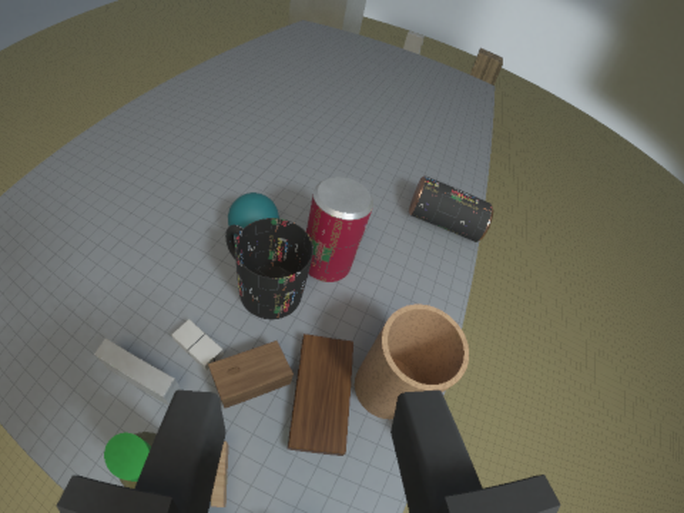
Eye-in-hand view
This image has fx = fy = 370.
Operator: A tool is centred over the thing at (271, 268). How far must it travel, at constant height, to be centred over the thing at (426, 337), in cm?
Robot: 17.8 cm
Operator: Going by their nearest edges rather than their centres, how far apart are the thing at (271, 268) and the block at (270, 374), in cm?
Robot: 4.0 cm
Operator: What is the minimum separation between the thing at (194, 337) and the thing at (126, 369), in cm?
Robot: 3.4 cm
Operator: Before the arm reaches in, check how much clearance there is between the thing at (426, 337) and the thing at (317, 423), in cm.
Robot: 0.7 cm
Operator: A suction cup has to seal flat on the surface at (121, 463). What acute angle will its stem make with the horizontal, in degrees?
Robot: 90°
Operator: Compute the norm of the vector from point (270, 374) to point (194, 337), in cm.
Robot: 9.4 cm
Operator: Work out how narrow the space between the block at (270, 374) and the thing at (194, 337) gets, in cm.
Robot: 0.7 cm
